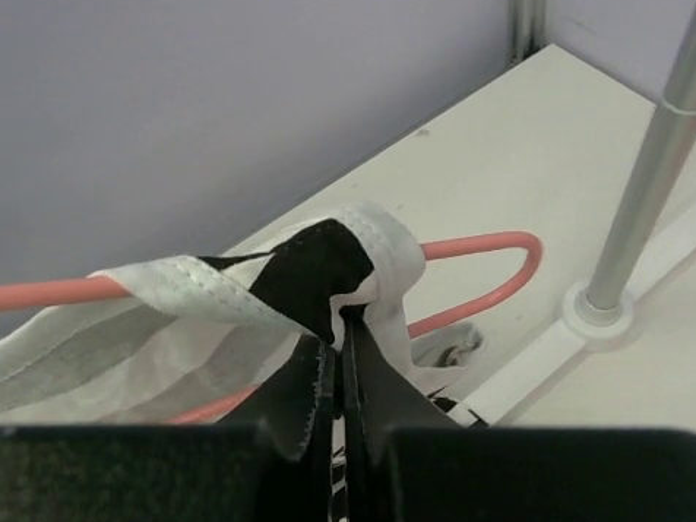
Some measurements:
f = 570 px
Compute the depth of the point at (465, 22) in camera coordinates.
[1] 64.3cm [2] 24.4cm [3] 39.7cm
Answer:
[1]
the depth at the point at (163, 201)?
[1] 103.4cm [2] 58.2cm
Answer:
[2]
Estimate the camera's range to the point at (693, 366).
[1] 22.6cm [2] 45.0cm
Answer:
[2]
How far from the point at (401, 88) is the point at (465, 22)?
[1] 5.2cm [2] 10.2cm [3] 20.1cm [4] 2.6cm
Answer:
[2]
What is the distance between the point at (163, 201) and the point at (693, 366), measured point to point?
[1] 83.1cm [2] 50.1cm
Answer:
[2]
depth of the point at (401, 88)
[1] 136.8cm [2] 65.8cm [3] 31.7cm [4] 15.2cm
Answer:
[2]
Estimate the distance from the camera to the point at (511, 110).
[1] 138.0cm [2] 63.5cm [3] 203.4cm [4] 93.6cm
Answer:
[2]
